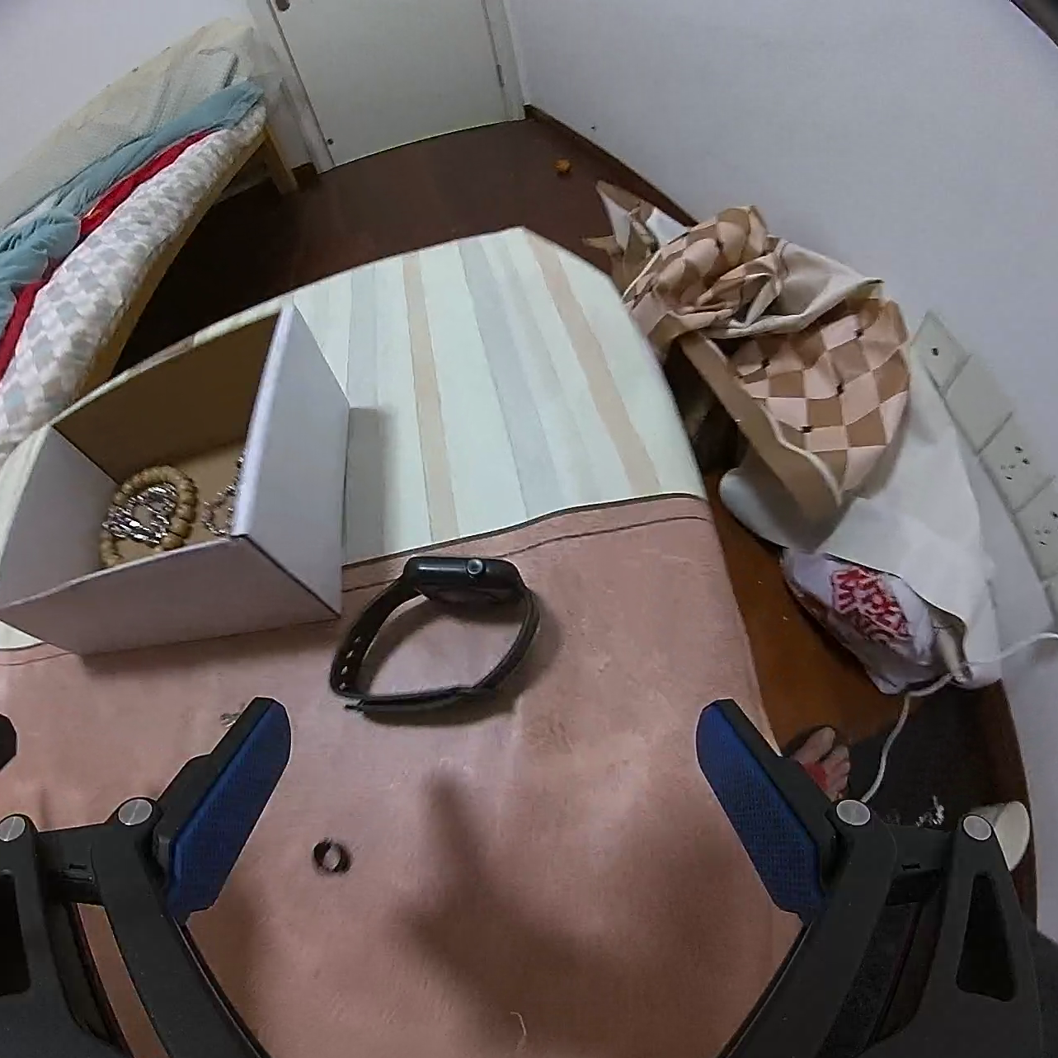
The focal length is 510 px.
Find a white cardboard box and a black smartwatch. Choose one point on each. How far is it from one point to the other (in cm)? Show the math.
White cardboard box: pixel (154, 411), depth: about 21.6 cm
Black smartwatch: pixel (461, 582), depth: about 16.0 cm
Difference in the image plane: about 18.8 cm
Depth difference = 21.6 - 16.0 = 5.6 cm
Total distance = sqrt(difference in the image plane^2 + depth difference^2) = sqrt(18.8^2 + 5.6^2) = 19.6 cm
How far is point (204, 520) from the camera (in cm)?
22.6
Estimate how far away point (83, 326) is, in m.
0.457
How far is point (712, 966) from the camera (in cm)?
11.6
